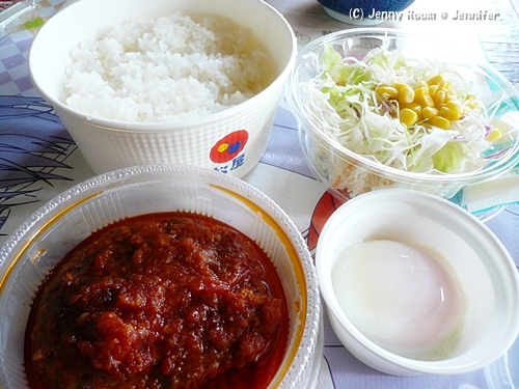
1. Estimate the camera's range to the surface at <376, 207>. Measure in m.
0.275
2. If you measured straight from the shredded cabbage @ <382, 122> to the white rice @ <167, 71> with a ruler, what would you get? Measure in m.
0.119
3. Which one is more distant from the lens: the white rice @ <167, 71> or the surface at <124, 240>?
white rice @ <167, 71>
4. Which of these two is further from the camera: the surface at <198, 75>, the surface at <468, 235>?
surface at <198, 75>
